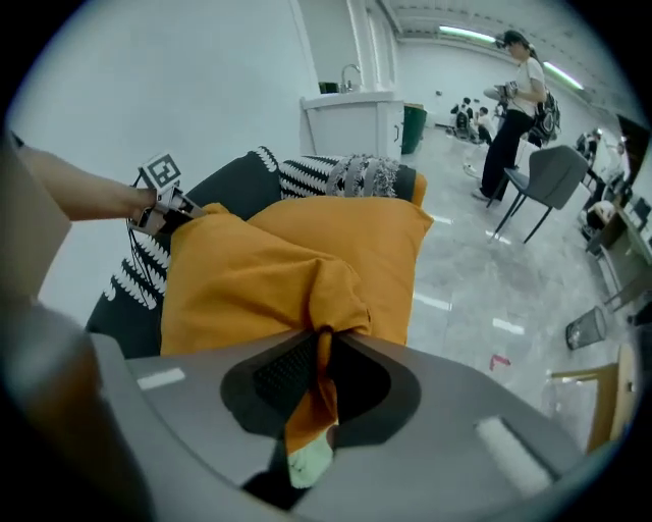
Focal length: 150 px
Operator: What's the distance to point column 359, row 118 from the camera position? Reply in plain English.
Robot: The range from the camera to point column 359, row 118 is 0.641 metres.
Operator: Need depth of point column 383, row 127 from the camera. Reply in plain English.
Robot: The z-distance from the camera to point column 383, row 127 is 0.630 metres.
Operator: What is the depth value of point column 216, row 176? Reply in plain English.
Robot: Point column 216, row 176 is at a depth of 0.453 metres.
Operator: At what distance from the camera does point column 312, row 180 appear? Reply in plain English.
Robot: From the lens, point column 312, row 180 is about 0.557 metres away.
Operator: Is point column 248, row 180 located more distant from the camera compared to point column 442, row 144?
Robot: no
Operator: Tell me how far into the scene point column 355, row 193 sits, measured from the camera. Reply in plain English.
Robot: Along the camera's viewing axis, point column 355, row 193 is 0.500 metres out.
